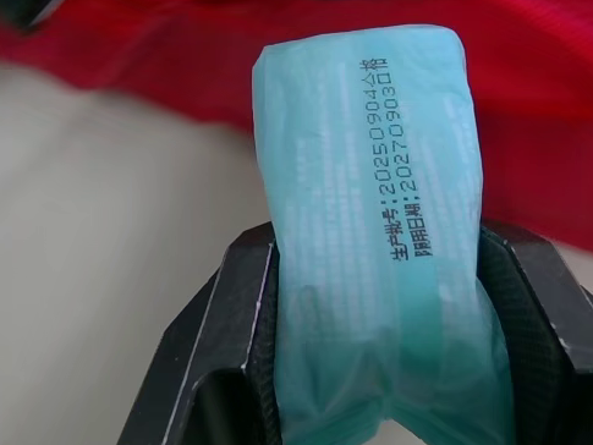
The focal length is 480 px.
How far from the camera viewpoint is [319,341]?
67mm

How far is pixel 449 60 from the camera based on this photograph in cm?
8.9

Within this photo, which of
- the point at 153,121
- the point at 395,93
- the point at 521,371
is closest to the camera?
the point at 521,371

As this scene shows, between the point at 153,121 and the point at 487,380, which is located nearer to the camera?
the point at 487,380

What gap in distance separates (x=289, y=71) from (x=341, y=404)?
0.206 feet

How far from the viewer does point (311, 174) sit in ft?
0.257

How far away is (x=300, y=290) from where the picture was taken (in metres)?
0.070

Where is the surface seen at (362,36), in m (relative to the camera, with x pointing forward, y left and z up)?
(0.095, -0.013, 0.038)

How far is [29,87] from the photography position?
7.84 inches

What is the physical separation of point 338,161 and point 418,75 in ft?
0.084

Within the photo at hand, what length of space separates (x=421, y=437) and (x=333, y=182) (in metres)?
0.042

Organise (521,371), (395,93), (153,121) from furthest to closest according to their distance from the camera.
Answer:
(153,121) → (395,93) → (521,371)

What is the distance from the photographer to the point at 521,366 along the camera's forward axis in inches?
2.45

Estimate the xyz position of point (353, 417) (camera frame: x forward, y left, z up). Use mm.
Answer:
(70, -8, -28)

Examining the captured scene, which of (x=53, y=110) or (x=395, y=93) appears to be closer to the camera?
(x=395, y=93)

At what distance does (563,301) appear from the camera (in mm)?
60

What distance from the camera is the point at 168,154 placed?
0.575ft

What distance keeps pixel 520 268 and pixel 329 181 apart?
1.24 inches

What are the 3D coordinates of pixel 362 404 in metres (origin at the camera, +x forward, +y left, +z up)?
(0.068, -0.009, -0.026)

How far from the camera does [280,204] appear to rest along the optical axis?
0.255 ft

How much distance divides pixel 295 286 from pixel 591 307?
0.040 m

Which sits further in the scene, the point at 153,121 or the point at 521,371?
the point at 153,121
